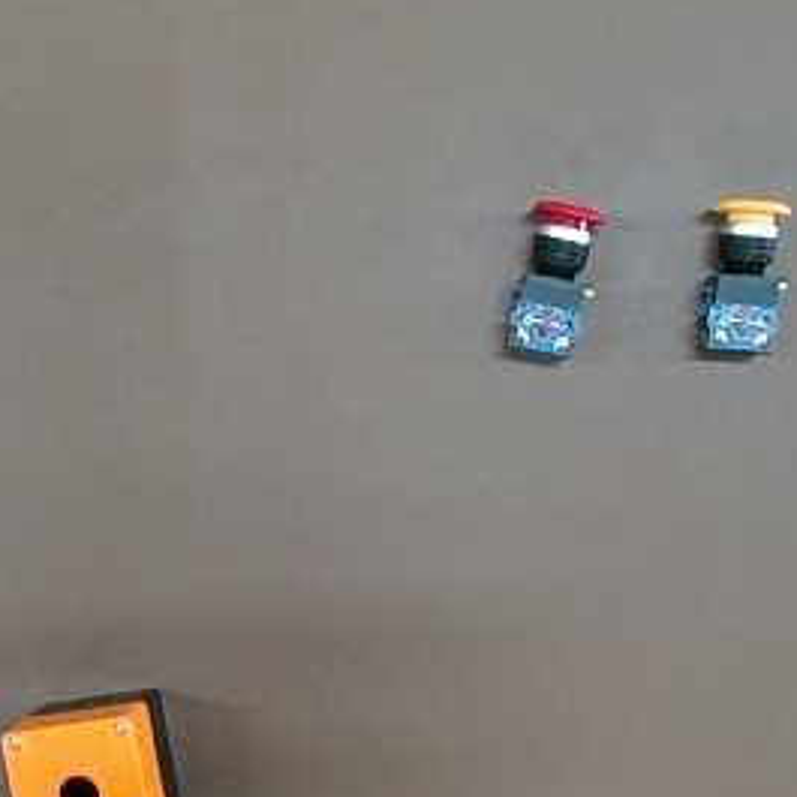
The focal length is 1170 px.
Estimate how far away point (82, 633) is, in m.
0.663
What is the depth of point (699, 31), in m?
0.605
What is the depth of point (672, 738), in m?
0.656
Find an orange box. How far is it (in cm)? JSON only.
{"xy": [91, 768], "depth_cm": 60.9}
